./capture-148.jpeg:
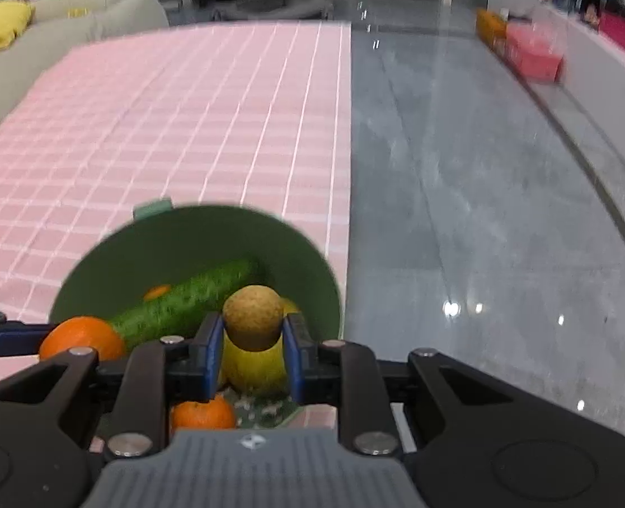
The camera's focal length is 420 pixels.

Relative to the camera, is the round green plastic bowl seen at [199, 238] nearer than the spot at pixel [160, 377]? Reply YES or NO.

NO.

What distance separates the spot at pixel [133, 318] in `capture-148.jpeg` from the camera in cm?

24.9

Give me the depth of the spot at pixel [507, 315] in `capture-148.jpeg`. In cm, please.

82.3

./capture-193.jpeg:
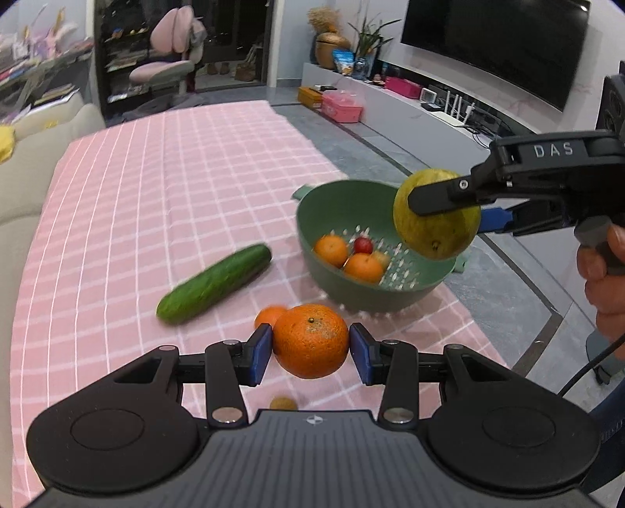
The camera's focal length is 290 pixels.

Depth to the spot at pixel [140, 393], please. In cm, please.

6.3

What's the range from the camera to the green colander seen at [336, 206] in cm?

40.5

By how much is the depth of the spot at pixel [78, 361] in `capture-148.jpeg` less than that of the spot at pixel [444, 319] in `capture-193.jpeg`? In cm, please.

26.8

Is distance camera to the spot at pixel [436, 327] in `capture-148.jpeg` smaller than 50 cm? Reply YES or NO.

NO.

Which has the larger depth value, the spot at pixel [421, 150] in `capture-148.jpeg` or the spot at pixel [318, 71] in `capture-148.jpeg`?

spot at pixel [421, 150] in `capture-148.jpeg`

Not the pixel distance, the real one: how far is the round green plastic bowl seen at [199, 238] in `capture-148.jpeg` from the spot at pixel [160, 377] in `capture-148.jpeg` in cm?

25.7

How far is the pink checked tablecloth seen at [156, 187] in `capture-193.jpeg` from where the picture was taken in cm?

47.4

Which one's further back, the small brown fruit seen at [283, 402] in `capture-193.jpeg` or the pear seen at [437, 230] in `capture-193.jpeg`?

small brown fruit

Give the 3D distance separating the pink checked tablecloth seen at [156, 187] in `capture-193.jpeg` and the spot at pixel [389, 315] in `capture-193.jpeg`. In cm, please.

45.3

